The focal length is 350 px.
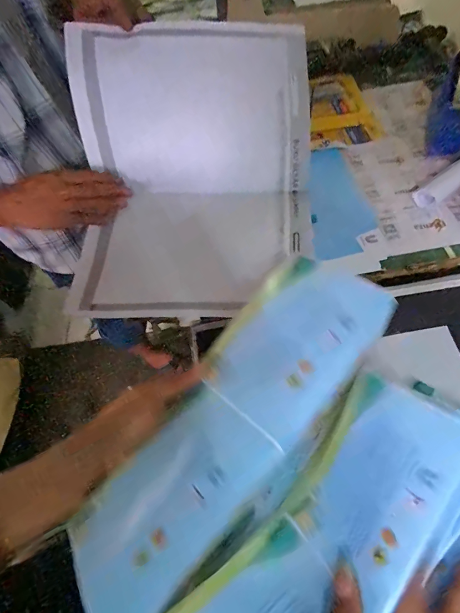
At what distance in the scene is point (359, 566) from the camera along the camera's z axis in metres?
0.242

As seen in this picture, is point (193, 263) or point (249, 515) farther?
point (193, 263)

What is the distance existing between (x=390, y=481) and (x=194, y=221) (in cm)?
44.1

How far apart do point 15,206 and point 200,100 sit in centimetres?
34.6

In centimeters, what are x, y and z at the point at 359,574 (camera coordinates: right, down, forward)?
(9.4, 19.4, 23.9)

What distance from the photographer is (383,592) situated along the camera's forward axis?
22.5 centimetres

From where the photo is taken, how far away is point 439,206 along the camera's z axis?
52.1 cm

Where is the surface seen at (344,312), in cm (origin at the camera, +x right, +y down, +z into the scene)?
(9.8, 0.6, 29.5)

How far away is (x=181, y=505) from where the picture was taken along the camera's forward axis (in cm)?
28.4

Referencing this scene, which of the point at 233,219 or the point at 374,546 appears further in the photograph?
the point at 233,219

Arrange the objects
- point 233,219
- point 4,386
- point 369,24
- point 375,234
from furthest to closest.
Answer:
point 4,386, point 369,24, point 233,219, point 375,234

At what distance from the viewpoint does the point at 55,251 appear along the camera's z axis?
0.654 meters

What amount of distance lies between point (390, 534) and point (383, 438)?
6.5cm

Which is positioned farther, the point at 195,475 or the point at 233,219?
the point at 233,219

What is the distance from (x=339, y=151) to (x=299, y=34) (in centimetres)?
18.6

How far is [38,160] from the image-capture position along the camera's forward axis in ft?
1.859

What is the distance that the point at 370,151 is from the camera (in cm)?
62.9

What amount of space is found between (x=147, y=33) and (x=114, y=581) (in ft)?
2.096

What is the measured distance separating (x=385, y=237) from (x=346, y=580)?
0.412 m

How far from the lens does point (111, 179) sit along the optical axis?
20.50 inches

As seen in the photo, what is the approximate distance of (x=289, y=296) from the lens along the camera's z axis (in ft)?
1.053

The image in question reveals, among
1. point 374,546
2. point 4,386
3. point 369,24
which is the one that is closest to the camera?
point 374,546

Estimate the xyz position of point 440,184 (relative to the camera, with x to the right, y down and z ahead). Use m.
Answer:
(0.322, -0.184, 0.528)
